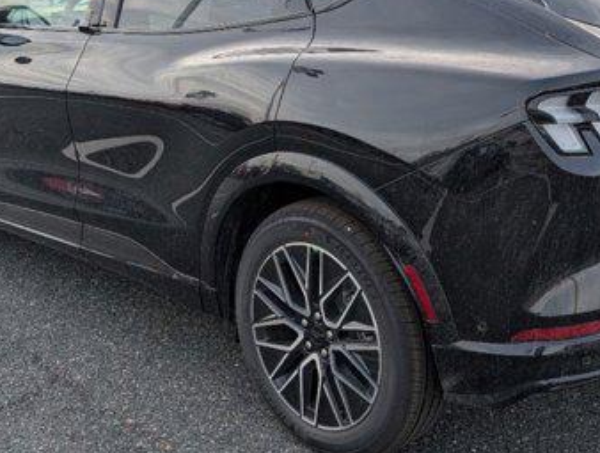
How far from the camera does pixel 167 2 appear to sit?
121 inches

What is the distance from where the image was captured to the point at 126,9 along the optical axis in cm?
321

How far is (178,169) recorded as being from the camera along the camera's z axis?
2.91 m

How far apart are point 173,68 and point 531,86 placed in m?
1.29

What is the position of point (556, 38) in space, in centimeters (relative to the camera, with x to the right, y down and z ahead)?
(63, -46, 216)

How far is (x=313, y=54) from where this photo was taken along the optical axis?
8.25ft

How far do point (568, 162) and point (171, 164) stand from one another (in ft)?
4.49

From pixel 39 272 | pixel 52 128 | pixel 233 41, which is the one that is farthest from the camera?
pixel 39 272

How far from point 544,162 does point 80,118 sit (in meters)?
1.83

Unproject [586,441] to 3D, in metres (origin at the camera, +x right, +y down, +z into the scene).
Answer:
(0.86, 0.65, 2.70)

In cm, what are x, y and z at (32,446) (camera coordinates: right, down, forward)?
(-79, 65, 280)

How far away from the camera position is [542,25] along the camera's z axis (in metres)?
2.19

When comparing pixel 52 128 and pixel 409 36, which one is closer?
pixel 409 36

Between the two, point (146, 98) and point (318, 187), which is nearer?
point (318, 187)

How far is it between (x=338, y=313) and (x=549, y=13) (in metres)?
1.00

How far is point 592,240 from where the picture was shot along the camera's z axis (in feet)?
6.86

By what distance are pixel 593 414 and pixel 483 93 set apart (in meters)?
1.27

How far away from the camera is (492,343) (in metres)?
2.21

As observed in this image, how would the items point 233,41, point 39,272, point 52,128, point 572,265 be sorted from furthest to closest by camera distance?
point 39,272 → point 52,128 → point 233,41 → point 572,265

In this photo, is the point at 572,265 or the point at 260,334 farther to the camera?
the point at 260,334

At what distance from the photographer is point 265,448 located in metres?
2.75

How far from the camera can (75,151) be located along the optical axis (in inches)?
132

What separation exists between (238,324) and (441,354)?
797 mm
